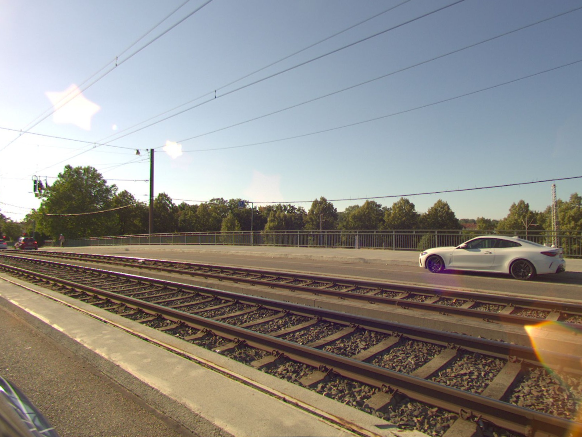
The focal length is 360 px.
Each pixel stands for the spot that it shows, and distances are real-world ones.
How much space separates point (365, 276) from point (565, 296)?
5346mm

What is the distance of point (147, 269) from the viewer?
12.2 meters

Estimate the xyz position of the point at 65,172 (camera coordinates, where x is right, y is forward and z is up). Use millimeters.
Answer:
(-40555, 67037, 7974)

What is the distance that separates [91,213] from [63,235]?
10463mm

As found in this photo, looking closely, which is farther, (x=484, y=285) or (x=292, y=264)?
(x=292, y=264)

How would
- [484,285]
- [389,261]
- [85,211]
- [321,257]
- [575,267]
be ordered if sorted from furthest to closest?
[85,211] > [321,257] > [389,261] > [575,267] > [484,285]

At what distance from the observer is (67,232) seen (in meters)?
61.9

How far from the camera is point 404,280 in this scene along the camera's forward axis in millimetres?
11032

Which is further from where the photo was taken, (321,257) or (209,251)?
(209,251)

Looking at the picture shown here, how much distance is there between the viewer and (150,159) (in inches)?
1744

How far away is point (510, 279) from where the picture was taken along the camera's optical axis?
1136 cm

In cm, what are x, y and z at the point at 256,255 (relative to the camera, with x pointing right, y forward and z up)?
(-213, 2299, -229)

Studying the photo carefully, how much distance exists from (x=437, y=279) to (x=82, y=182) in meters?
76.7

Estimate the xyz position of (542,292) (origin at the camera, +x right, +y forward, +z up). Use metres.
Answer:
(6.23, 8.77, -1.79)

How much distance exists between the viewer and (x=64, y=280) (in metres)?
10.5

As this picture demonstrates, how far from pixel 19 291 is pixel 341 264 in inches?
461

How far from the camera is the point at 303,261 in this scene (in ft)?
60.0

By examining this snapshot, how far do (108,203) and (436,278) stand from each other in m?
70.2

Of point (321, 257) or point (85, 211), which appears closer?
point (321, 257)

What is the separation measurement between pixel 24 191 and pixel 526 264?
41.2 meters

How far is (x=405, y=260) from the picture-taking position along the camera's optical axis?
53.3 feet

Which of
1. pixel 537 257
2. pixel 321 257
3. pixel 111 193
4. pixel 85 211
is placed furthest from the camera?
pixel 111 193

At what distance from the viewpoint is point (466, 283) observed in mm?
10244
